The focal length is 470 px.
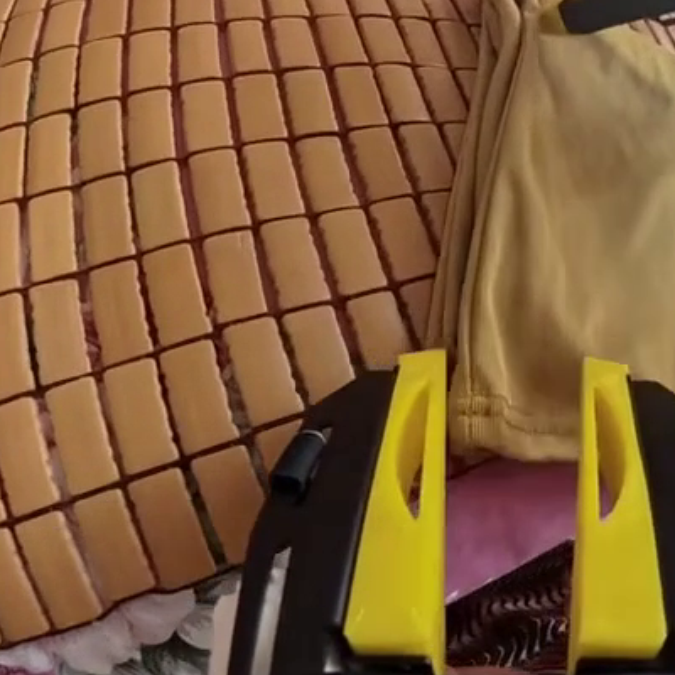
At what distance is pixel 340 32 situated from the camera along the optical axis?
0.225 metres

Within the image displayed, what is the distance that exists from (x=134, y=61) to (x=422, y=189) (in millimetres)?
152

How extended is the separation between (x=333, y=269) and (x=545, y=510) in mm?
134

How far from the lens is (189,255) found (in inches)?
7.24

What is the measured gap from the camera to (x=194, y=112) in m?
0.200

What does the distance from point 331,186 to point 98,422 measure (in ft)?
0.417

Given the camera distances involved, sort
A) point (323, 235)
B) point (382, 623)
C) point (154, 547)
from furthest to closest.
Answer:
point (323, 235), point (154, 547), point (382, 623)

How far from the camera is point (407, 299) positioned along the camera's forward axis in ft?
0.623

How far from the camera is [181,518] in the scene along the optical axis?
158mm

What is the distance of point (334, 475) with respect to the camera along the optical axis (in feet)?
0.292

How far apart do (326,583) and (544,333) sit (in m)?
0.146

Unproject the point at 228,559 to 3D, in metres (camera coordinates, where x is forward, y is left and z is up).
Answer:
(0.156, 0.041, -0.073)

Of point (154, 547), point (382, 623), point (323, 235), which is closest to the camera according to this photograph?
point (382, 623)

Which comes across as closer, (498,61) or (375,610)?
(375,610)

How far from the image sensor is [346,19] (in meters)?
0.228

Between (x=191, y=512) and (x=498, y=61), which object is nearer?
(x=191, y=512)

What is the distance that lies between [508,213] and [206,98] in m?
0.145

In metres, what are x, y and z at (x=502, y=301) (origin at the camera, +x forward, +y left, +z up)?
(0.187, -0.067, 0.015)

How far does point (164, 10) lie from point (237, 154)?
10.3 centimetres

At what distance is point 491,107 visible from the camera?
0.700 ft

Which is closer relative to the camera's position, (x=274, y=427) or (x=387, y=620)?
(x=387, y=620)

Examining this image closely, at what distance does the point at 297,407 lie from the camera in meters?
0.173

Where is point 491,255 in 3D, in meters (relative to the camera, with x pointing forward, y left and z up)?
(0.189, -0.062, 0.035)
